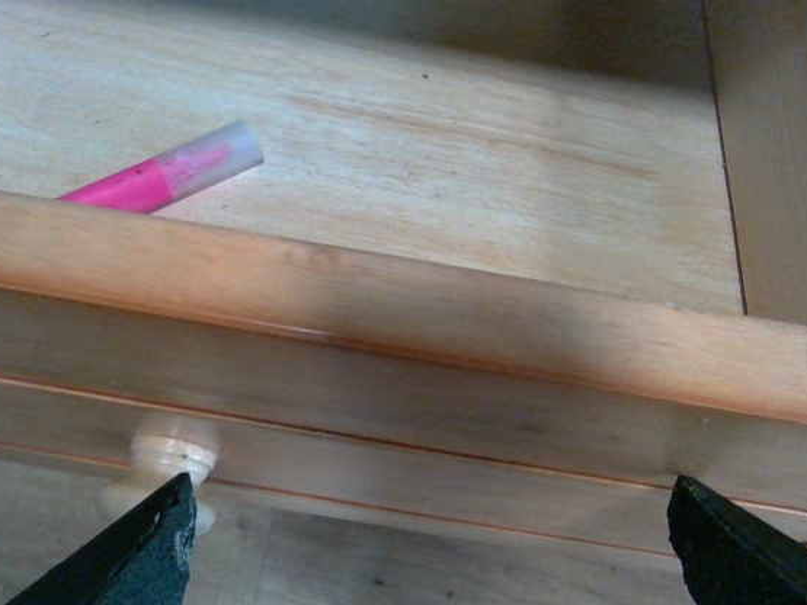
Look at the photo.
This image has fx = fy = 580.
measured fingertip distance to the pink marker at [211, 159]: 5.6 inches.
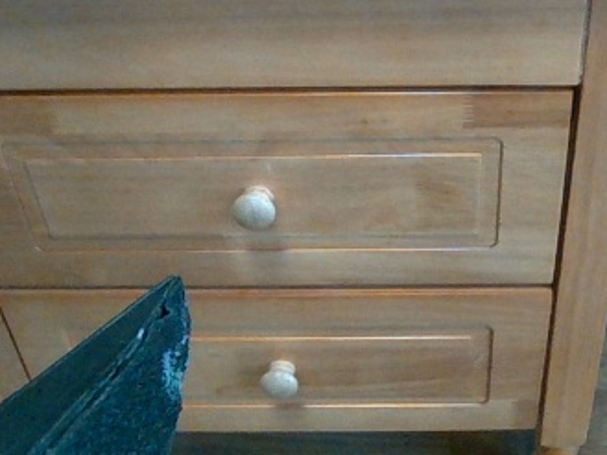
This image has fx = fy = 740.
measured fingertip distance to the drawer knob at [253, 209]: 13.7 inches.
